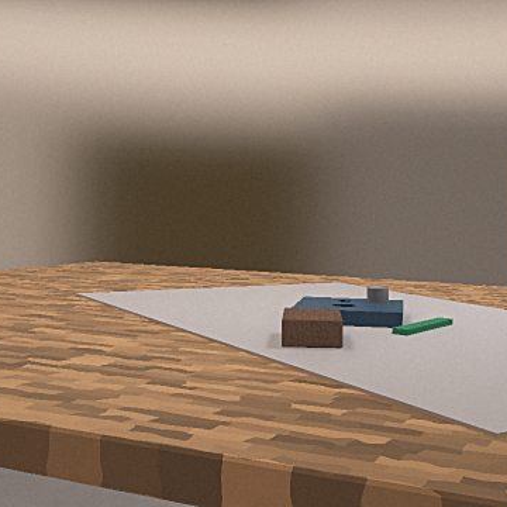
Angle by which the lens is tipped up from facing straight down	86°
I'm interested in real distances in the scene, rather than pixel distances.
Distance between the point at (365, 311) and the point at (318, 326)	12.9 cm
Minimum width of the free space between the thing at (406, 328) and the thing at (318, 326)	4.9 cm
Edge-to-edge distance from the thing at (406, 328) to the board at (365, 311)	0.9 cm
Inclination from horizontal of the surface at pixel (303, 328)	90°
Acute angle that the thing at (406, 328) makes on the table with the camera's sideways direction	51°
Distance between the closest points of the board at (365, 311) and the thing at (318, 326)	5.0 cm
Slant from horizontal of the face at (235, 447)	0°
